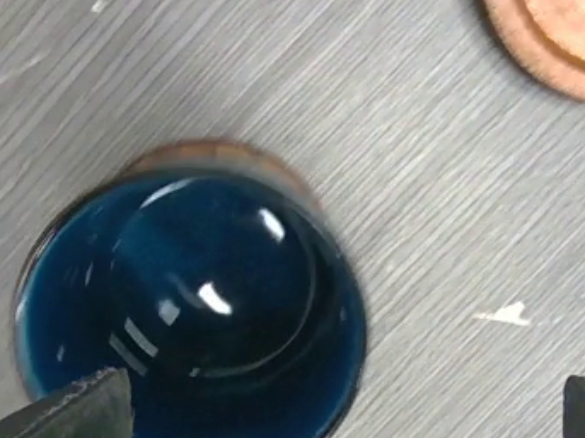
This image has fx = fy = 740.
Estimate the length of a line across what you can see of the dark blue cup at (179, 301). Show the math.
Actual span ≈ 8.7 cm
Endpoints: (65, 209), (334, 426)
Span in the image = √((334 - 65)² + (426 - 209)²) = 346 px
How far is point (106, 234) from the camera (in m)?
0.254
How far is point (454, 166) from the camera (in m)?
0.279
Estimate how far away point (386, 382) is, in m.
0.298
